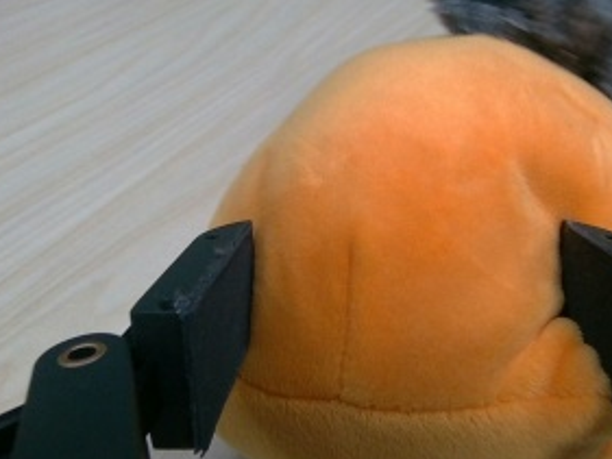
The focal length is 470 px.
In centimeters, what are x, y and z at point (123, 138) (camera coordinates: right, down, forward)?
(-9.0, -4.6, 24.7)

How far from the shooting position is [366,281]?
8.8 cm

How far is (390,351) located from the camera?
8.6 cm

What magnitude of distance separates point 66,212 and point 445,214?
18.0 centimetres

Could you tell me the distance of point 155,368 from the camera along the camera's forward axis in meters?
0.071

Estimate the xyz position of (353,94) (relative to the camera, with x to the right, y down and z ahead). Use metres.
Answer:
(0.010, -0.028, 0.096)

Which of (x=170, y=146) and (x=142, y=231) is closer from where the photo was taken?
(x=142, y=231)

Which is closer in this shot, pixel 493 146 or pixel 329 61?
pixel 493 146

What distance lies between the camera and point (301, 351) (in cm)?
9.1

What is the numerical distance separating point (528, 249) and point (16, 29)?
1.163 feet

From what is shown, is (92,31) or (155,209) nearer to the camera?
(155,209)

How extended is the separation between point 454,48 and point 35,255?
0.579 feet

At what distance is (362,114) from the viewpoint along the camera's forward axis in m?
0.094

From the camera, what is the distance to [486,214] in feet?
0.291

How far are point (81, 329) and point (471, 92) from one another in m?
0.153

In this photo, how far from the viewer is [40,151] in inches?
9.57

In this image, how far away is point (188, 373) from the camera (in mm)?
70

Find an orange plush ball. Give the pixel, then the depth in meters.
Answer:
(423, 212), 0.089 meters
